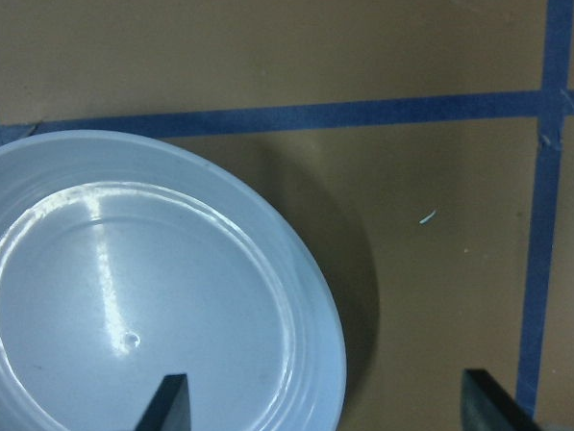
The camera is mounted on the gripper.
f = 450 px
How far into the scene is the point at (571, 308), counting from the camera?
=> 7.7 in.
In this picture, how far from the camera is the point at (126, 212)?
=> 7.8 in.
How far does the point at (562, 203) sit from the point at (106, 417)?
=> 9.3 in.
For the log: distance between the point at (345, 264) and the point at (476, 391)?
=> 3.1 in.
